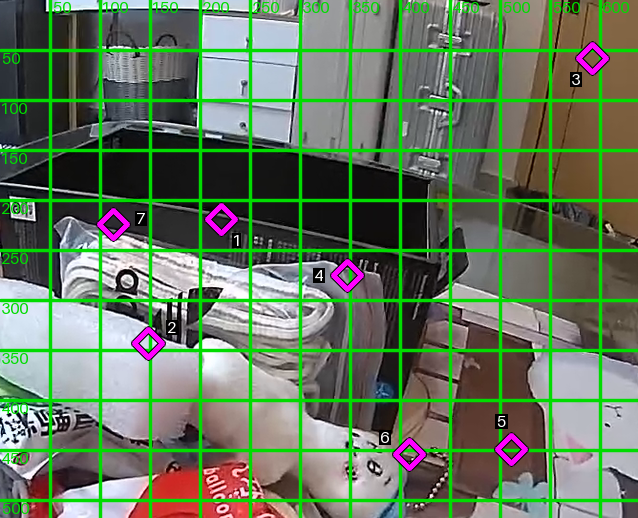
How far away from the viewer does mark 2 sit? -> 5.3 inches
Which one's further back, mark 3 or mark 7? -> mark 3
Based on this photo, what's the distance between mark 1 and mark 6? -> 4.4 inches
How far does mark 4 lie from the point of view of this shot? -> 7.0 inches
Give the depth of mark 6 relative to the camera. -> 8.5 inches
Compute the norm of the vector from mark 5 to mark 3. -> 93.1 inches
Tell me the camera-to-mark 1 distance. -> 8.0 inches
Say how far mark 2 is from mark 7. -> 3.4 inches
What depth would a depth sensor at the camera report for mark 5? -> 9.0 inches
